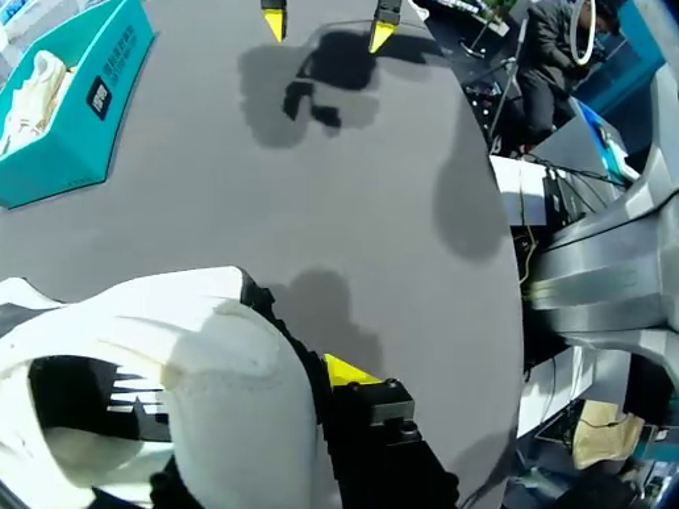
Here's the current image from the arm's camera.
800 mm — is pixel (471, 279) closer than that to the camera? Reply YES or NO. -> YES.
What depth does the camera see pixel (217, 261) at? In millimeters, please. -> Roughly 299 mm.
Camera-to-pixel (180, 54) range? In millimeters, please. -> Roughly 346 mm.
Guess how far pixel (379, 72) is from the lens. In millimeters, please. -> Roughly 403 mm.
Along the viewing direction, how far away is pixel (87, 161)? In millimeters, please. -> Roughly 234 mm.
distance camera pixel (482, 425)
In millimeters, please. -> Roughly 319 mm.
